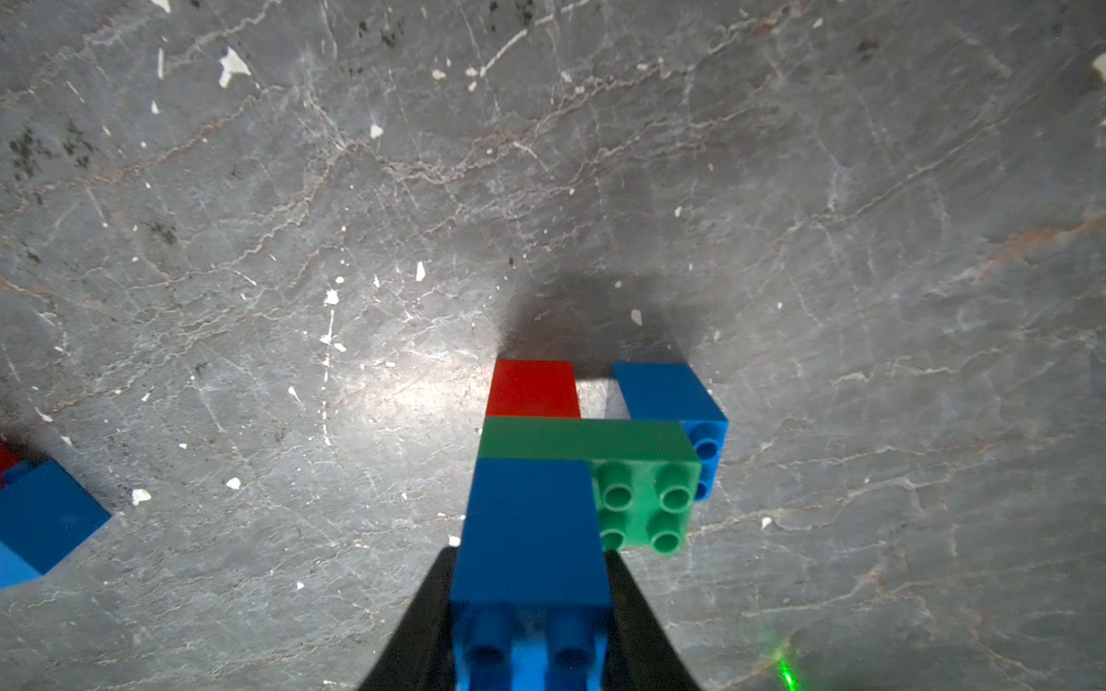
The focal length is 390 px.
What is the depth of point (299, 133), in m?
0.130
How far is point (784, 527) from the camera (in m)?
0.195
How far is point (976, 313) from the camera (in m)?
0.149
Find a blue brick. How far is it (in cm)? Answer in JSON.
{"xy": [531, 588], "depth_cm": 7.4}
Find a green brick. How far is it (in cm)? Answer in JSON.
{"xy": [647, 466], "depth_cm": 10.8}
